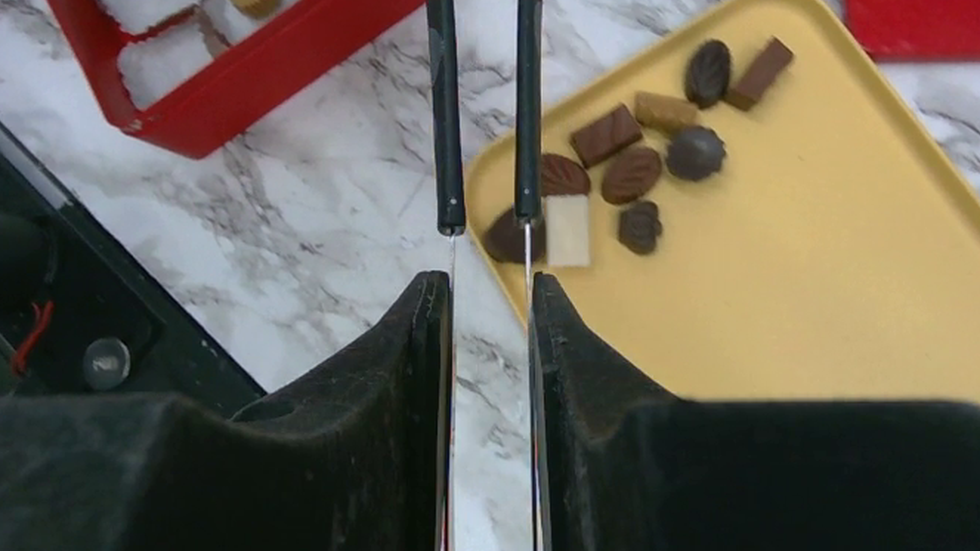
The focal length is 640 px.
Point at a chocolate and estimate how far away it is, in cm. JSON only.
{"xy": [609, 135], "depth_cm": 33.3}
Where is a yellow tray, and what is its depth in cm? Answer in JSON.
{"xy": [835, 282], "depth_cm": 31.7}
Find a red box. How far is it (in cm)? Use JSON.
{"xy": [361, 2], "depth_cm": 34.7}
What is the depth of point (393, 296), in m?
0.355
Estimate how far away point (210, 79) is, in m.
0.330
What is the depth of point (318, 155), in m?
0.376
